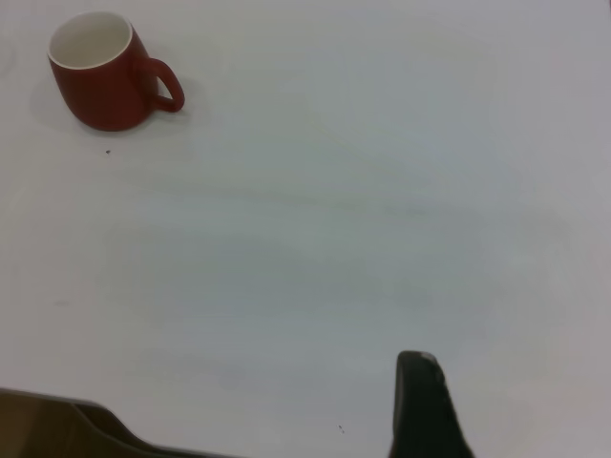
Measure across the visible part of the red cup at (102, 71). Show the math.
Physical size ≈ 9.2 cm
Endpoints: (59, 88), (147, 55)
Size in the image = √((147 − 59)² + (88 − 55)²) = 94 px
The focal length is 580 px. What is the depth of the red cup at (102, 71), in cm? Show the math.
Depth = focal length × physical size / size in the image = 580 × 9.2 / 94 = 56.8 cm
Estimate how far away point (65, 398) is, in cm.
47.2
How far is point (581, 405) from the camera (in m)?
0.454
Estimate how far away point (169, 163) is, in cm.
58.4
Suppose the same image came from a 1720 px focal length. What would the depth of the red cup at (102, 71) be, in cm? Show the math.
Depth = focal length × physical size / size in the image = 1720 × 9.2 / 94 = 168.3 cm
